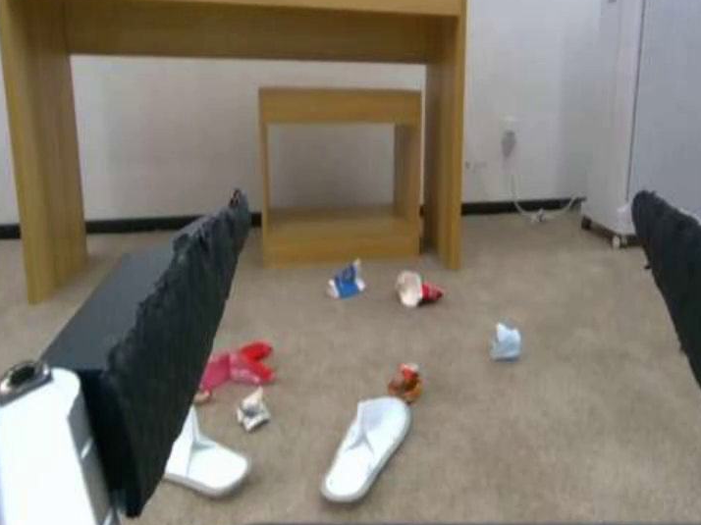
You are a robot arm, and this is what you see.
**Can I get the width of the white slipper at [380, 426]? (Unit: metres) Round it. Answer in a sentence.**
The breadth of the white slipper at [380, 426] is about 0.09 metres.

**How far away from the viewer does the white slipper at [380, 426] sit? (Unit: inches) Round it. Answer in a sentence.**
In this image, the depth of the white slipper at [380, 426] is roughly 35 inches.

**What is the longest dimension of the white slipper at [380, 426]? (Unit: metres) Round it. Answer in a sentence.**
The estimate for the length of the white slipper at [380, 426] is 0.22 metres.

